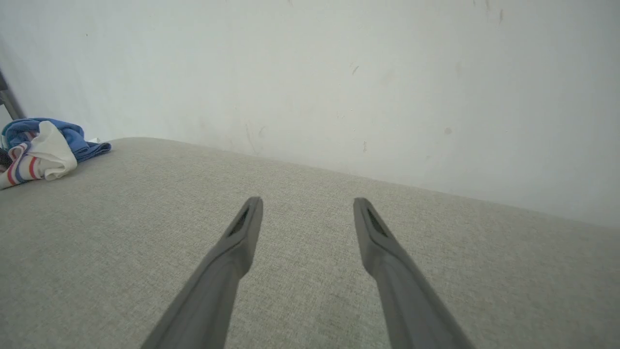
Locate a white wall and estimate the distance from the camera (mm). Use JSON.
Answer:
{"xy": [339, 72], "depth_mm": 400}

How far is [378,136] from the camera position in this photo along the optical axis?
42.2cm

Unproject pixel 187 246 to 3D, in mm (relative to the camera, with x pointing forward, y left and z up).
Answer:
(206, 104, -63)

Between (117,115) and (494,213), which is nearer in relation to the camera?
(494,213)

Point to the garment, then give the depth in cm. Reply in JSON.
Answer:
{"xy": [41, 152], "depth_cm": 31.5}

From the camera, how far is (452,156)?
382mm

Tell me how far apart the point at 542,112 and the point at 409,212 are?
241mm

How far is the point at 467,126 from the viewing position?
353 millimetres

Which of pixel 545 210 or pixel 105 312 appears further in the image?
pixel 545 210

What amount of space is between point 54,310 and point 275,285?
5.99 inches

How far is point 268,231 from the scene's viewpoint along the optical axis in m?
0.224

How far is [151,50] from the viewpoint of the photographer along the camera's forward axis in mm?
567

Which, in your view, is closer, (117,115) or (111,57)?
(111,57)

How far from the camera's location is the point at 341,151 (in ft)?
1.537

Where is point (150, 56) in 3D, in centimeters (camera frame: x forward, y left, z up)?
(57.9, 38.6, 28.7)

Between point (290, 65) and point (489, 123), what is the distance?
33.2 cm

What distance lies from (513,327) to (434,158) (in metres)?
0.293

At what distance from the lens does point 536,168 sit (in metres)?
0.335

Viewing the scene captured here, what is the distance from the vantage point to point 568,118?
292 millimetres
